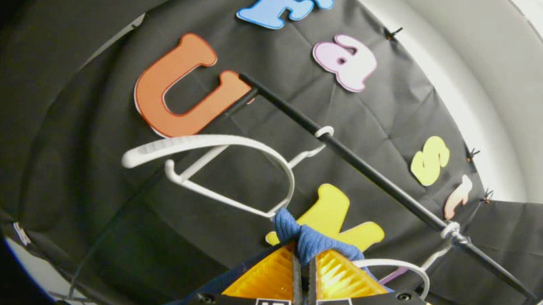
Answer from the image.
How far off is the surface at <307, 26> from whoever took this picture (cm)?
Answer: 60.0 cm.
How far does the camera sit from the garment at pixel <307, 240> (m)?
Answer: 0.128 m.
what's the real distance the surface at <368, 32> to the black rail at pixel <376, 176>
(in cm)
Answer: 74.1 cm.
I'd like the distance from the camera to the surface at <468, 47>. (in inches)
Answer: 40.5 in.
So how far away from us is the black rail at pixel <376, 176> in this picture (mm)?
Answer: 242 mm.
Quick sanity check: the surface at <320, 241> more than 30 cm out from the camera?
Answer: Nope.
